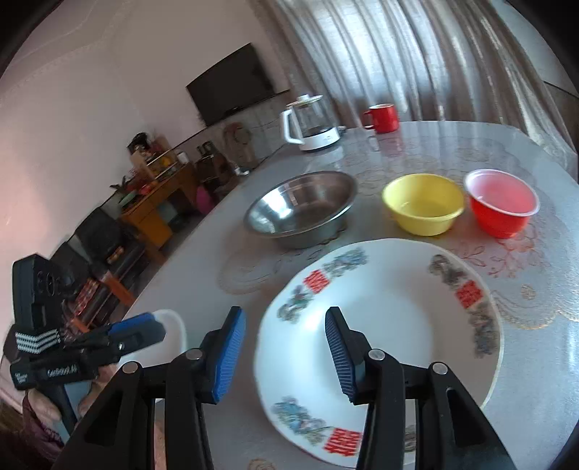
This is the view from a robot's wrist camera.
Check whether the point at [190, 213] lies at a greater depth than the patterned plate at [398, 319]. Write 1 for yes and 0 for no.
1

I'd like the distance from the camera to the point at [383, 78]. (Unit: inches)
Estimated at 45.2 inches.

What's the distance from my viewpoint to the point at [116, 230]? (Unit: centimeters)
210.0 centimeters from the camera.

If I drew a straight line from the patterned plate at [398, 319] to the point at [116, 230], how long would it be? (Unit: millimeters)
Around 2878 millimeters, point to point.

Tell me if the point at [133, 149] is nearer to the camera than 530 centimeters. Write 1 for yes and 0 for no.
1

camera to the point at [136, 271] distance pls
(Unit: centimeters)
I'd estimate 221.9 centimeters.

